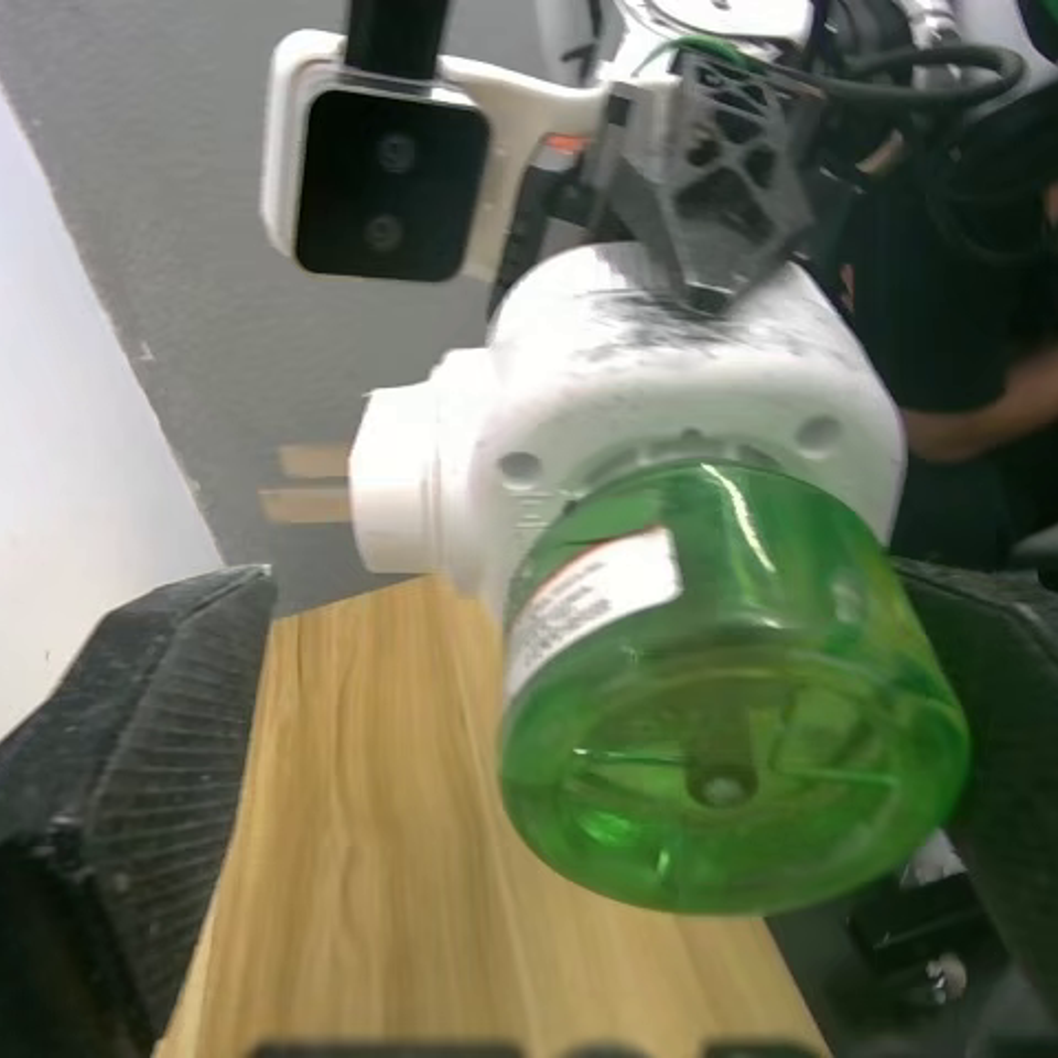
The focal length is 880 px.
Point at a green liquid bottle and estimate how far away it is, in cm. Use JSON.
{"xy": [735, 732], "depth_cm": 8.0}
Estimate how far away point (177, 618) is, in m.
0.078
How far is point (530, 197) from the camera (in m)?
0.178
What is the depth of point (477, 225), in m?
0.203
